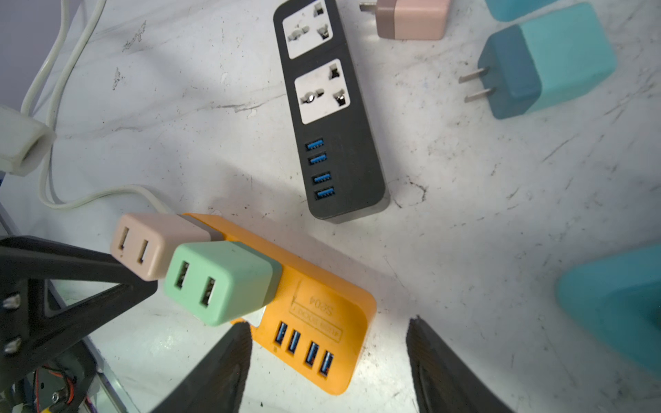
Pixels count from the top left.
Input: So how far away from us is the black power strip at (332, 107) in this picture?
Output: 0.151 m
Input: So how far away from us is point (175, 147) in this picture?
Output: 0.239 m
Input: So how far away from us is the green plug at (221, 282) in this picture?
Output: 0.105 m
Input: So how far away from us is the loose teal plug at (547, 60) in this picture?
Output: 0.118 m
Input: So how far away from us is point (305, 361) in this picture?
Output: 0.134 m
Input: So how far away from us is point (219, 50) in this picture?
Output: 0.238 m
